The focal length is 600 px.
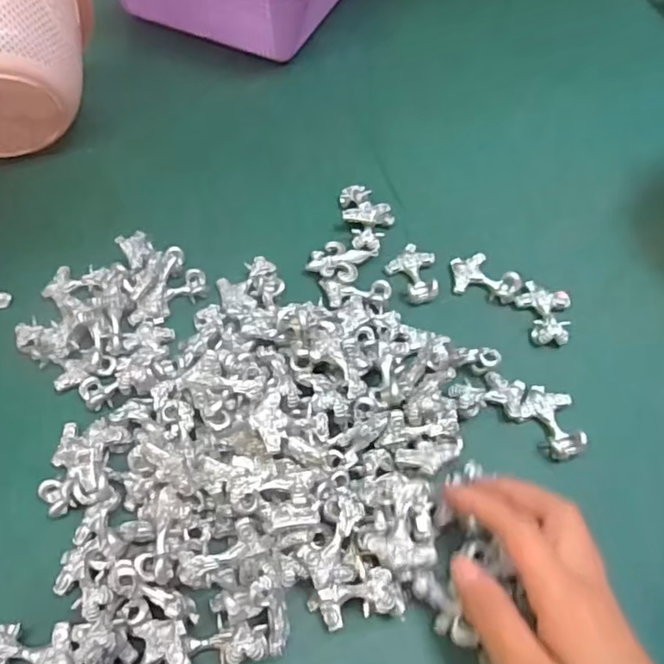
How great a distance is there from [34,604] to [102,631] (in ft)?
0.15

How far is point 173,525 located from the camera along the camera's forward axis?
0.27 m

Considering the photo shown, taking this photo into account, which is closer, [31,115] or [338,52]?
[31,115]

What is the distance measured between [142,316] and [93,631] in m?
0.17

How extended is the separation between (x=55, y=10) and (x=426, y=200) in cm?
27.0

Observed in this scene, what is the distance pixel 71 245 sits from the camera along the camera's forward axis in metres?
0.39

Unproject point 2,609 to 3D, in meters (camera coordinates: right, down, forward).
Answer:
(-0.155, 0.130, 0.258)

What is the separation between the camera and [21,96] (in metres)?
0.36

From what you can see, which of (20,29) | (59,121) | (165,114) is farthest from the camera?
(165,114)

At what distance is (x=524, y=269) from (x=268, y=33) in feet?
0.87

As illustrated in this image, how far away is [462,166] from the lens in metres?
0.45

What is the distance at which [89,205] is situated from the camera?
40.6 centimetres

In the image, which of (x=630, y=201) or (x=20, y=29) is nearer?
(x=20, y=29)

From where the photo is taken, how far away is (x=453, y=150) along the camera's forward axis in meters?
0.46

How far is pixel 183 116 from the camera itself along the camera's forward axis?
457 mm

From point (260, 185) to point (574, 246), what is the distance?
0.21m

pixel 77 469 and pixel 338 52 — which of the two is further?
pixel 338 52

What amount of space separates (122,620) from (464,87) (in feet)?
1.46

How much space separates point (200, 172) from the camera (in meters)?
0.43

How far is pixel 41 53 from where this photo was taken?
358 millimetres

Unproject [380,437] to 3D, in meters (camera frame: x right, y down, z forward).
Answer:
(0.022, 0.055, 0.310)

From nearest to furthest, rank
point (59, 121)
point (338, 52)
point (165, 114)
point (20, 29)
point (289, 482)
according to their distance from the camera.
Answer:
point (289, 482), point (20, 29), point (59, 121), point (165, 114), point (338, 52)

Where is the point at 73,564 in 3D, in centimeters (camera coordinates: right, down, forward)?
(-12.3, 11.0, 26.5)
